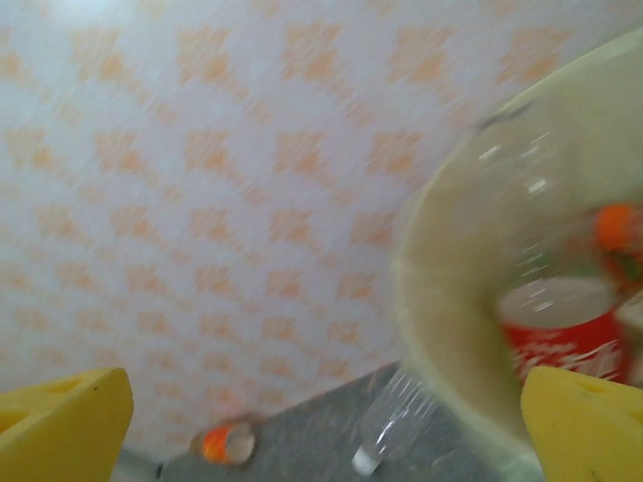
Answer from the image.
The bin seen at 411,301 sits 9.2 inches from the camera.
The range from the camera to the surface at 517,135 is 11.9 inches.
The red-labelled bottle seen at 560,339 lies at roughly 8.3 inches from the camera.
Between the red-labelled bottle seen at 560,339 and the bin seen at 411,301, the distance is 3.2 inches.
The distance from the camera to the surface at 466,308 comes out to 10.6 inches.
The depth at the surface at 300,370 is 24.9 inches.
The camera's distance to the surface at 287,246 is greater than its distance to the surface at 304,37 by 5.7 inches.
